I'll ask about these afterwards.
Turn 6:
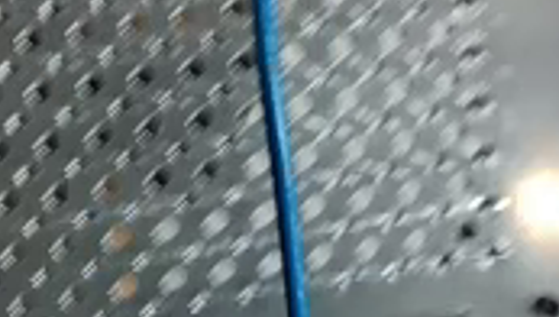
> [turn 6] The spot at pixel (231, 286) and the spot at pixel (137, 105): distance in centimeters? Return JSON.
{"answer_cm": 8.0}
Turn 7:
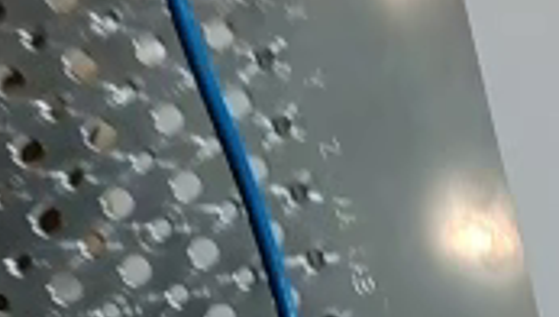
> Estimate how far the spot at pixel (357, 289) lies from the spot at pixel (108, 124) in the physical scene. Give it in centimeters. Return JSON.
{"answer_cm": 8.5}
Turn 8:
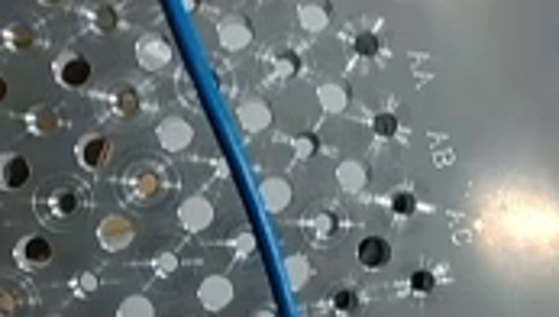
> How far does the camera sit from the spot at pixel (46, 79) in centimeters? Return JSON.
{"answer_cm": 23.6}
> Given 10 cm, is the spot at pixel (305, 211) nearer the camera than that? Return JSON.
{"answer": false}
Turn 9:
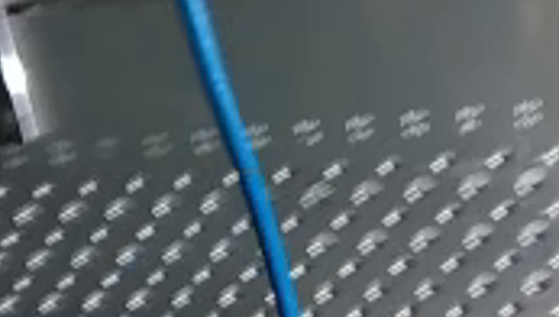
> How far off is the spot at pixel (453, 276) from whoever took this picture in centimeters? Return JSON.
{"answer_cm": 36.6}
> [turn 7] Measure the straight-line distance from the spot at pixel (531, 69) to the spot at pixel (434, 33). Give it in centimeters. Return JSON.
{"answer_cm": 3.8}
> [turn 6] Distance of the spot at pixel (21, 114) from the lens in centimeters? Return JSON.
{"answer_cm": 38.7}
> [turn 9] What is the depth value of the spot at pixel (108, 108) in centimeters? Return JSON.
{"answer_cm": 37.7}
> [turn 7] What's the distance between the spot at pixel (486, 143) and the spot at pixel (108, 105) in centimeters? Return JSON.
{"answer_cm": 11.0}
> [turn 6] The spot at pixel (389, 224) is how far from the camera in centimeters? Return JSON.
{"answer_cm": 38.9}
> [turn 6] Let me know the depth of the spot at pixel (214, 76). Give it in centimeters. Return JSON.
{"answer_cm": 38.9}
